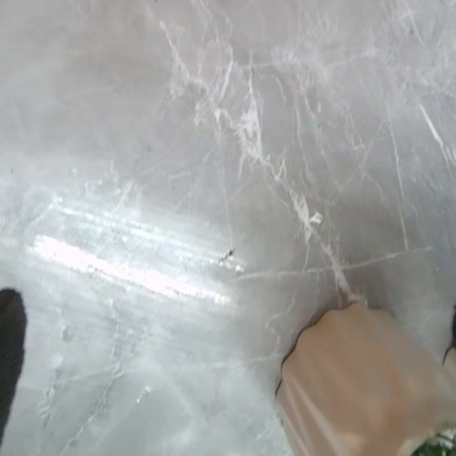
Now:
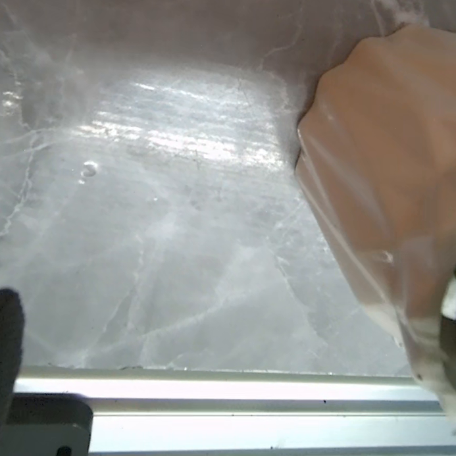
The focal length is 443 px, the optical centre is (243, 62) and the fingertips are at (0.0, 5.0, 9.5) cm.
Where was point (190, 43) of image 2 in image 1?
[228, 309]
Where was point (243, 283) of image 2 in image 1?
out of view
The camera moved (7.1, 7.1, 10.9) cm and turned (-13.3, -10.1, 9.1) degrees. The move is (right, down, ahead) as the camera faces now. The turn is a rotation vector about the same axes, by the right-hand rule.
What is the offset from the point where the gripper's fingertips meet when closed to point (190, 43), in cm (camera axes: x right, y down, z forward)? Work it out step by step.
Match in image 1: (228, 309)
Lens distortion: small
With the camera's turn undone = (228, 309) rotated by (13.3, 10.1, -9.1) degrees = (333, 184)
Disparity in x = 333 - 190 = 143 px
Pixels from centre = 333 - 243 = 90 px
Depth = (focal length * move right - pixels from centre * move ahead) / disparity = (443 * 7.1 - 90 * 10.9) / 143 = (3145.3 - 981) / 143 = 2164.3 / 143 = 15.1 cm
Right of the camera = (x - centre x) * depth / focal length = (190 - 243) * 15.1 / 443 = -1.8 cm
Down from the camera = (y - centre y) * depth / focal length = (43 - 62) * 15.1 / 443 = -0.6 cm
From the fingertips = (right, down, depth) - fingertips = (-1.8, -0.6, 15.1) - (0.0, 5.0, 9.5) = (-1.8, -5.6, 5.6) cm
If I closed now, would that point be between the fingertips? no
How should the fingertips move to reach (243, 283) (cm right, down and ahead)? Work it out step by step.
Match in image 1: out of view, so can't triangulate
Depth by eye ≈ 18.7 cm
Right of the camera ≈ 0.0 cm
Down from the camera ≈ 8.7 cm
From the fingertips = (right, down, depth) - fingertips = (0.0, 8.7, 18.7) - (0.0, 5.0, 9.5) = (0.0, 3.7, 9.2) cm
If I closed now, would that point be between the fingertips? no
